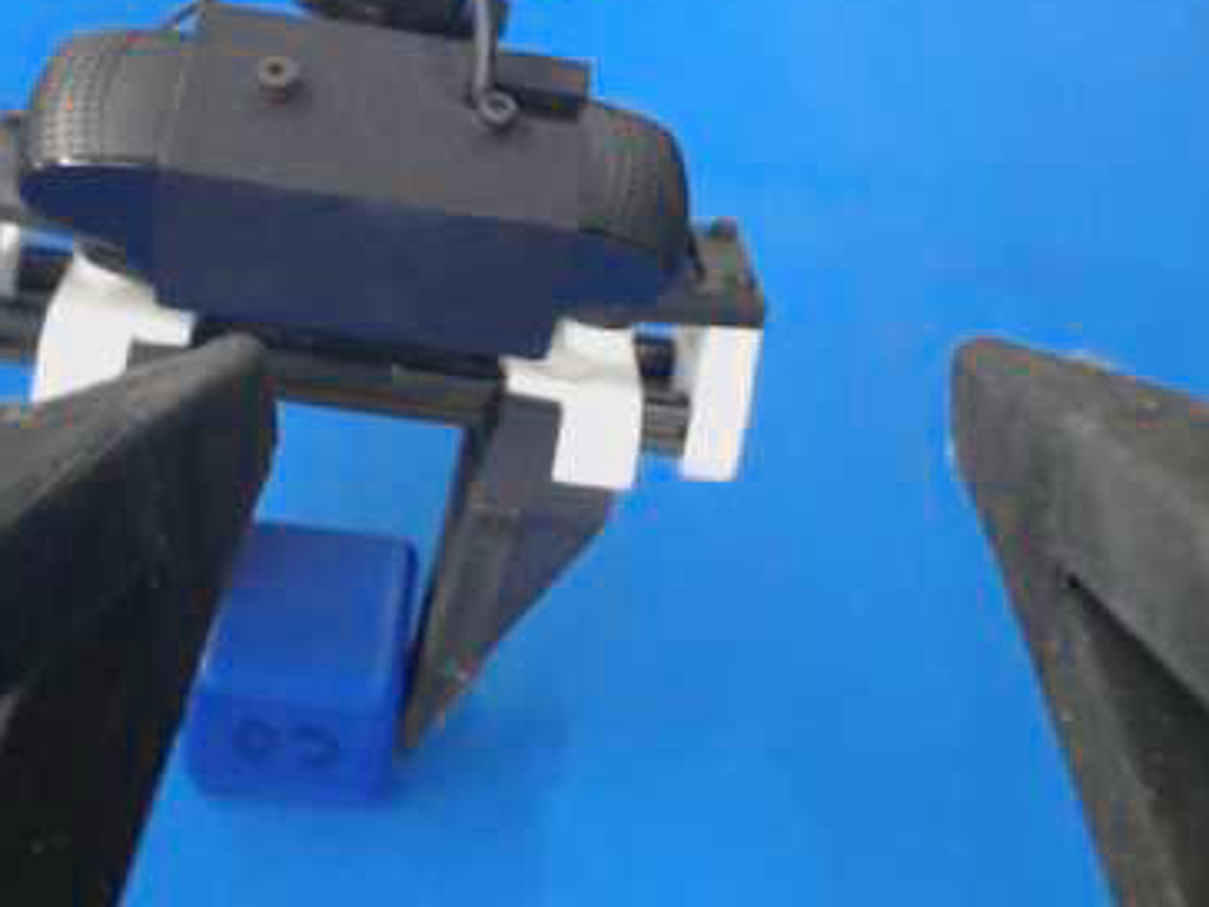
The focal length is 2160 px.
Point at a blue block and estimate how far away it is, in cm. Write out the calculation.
Pixel: (293, 719)
Edges: (282, 800), (318, 530)
Span in pixels = √((318 - 282)² + (800 - 530)²) = 272 px
Actual span ≈ 5.3 cm
Distance = focal length · actual span / span in pixels = 2160 · 5.3 / 272 = 42.1 cm
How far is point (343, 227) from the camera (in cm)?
30.6
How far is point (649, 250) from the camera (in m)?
0.317
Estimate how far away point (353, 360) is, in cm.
35.4
